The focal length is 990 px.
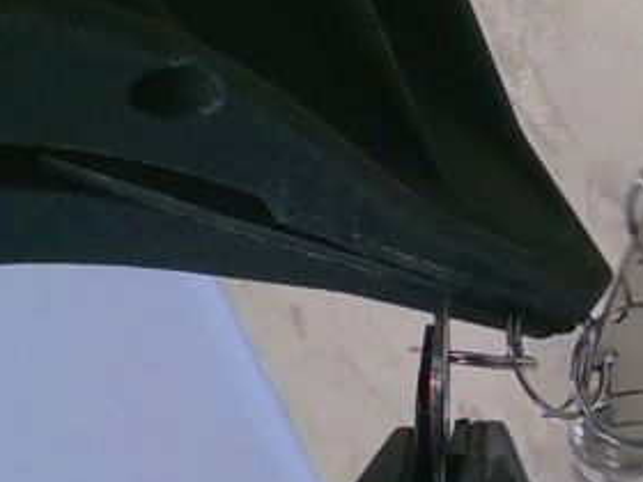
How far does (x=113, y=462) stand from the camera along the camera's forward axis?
2.215 ft

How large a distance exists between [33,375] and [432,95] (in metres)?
0.582

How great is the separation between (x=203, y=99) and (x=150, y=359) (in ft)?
2.054

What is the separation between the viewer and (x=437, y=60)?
0.149 metres

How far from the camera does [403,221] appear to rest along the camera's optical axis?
12.6 centimetres

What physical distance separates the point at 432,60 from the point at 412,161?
0.078 feet

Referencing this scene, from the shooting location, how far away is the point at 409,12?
149 mm

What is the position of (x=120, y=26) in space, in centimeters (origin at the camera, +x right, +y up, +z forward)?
(-1.8, 2.0, 9.7)

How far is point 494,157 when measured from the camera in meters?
0.147

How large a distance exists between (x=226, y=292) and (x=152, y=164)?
0.605 metres

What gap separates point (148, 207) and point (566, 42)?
12.45 inches

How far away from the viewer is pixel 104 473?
2.196 ft

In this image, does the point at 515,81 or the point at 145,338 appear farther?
the point at 145,338

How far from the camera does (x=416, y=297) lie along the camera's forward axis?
0.139 m

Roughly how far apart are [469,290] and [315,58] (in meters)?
0.038

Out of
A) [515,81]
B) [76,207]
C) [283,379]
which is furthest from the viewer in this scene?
[283,379]

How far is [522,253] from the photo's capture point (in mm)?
138

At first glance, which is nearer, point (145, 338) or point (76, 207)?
point (76, 207)

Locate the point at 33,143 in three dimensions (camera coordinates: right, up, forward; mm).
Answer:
(-28, 10, 105)

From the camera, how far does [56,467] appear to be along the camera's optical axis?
2.169 ft

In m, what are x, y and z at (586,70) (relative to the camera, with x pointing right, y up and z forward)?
(0.109, 0.071, 0.396)

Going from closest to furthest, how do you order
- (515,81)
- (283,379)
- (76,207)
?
(76,207), (515,81), (283,379)
